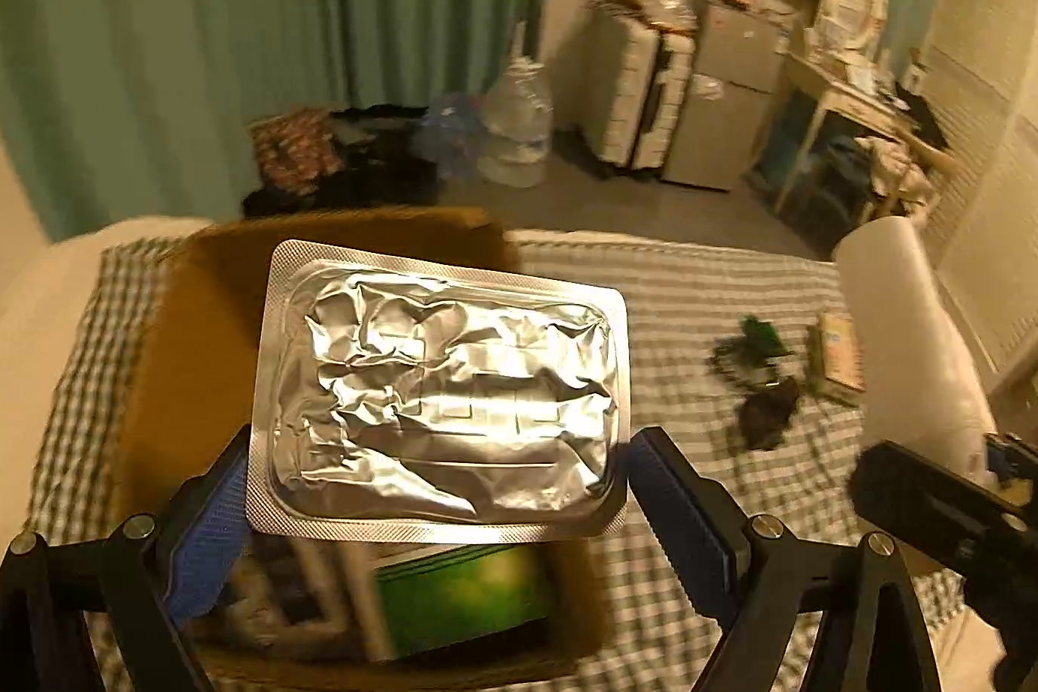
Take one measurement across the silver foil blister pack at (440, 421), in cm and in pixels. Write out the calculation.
Actual size ~ 6.8 cm
Edge pixels: (433, 542), (451, 266)
Apparent size = sqrt((451 - 433)**2 + (542 - 266)**2) = 277 px
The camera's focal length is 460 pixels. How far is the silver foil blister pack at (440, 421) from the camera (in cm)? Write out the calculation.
Distance from the camera = focal length * actual size / apparent size = 460 * 6.8 / 277 = 11.3 cm
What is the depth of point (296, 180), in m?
1.41
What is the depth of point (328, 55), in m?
1.67
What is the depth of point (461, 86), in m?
1.86
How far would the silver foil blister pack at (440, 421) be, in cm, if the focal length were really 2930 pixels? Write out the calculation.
Distance from the camera = focal length * actual size / apparent size = 2930 * 6.8 / 277 = 71.9 cm
